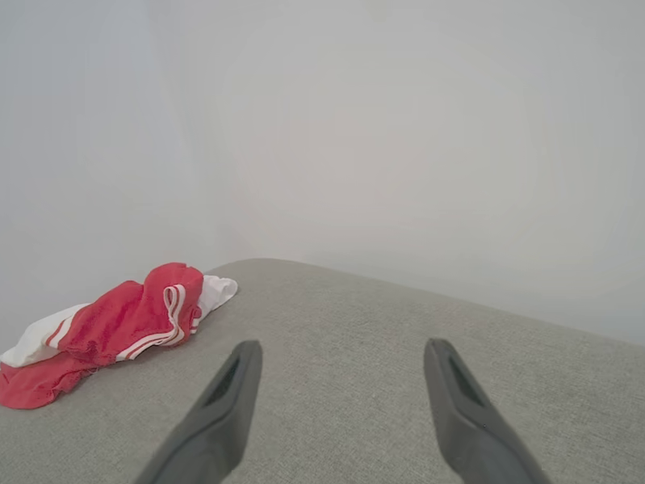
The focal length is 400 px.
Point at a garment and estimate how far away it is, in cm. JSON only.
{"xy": [93, 336], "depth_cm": 39.1}
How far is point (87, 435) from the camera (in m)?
0.329
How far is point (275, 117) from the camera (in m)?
0.668
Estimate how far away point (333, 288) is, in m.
0.486
